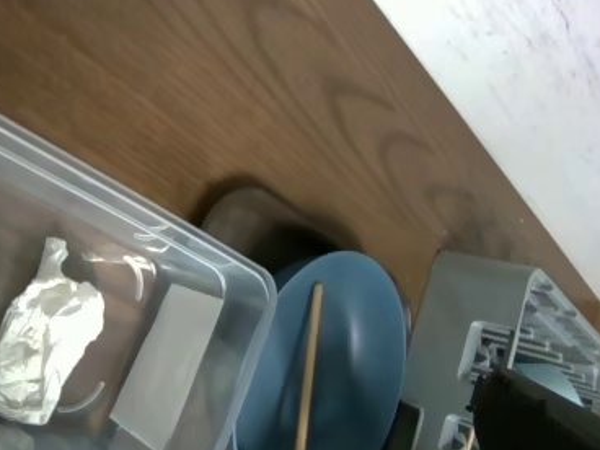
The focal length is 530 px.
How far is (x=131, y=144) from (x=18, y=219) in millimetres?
85

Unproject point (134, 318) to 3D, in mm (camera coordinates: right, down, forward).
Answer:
(-107, 61, 334)

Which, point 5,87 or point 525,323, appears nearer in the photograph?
point 5,87

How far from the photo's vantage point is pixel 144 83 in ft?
1.080

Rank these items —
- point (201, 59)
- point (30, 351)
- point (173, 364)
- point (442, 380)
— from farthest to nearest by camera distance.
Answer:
point (442, 380)
point (201, 59)
point (173, 364)
point (30, 351)

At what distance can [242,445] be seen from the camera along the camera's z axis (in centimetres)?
40.4

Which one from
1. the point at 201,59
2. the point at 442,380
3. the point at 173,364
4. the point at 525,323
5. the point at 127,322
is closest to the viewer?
the point at 173,364

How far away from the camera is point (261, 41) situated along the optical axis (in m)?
0.401

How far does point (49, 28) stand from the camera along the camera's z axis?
281 mm

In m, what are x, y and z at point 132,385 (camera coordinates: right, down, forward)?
(-0.105, 0.100, 0.322)

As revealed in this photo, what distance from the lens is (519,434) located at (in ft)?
0.278

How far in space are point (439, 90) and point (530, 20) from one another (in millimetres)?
140

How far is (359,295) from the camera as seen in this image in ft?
1.524

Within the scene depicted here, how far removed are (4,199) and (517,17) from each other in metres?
0.434

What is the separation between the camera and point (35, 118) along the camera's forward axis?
0.914ft

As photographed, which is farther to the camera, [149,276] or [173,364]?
[149,276]

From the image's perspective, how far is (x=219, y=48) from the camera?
37.1 cm

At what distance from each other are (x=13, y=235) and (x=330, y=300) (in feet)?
0.875

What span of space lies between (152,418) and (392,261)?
1.062ft

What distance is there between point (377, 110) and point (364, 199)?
0.286 feet

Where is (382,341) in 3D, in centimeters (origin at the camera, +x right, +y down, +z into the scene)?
(7.0, 10.2, 48.2)

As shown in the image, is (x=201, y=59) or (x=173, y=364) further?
(x=201, y=59)

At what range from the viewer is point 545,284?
1.917 ft
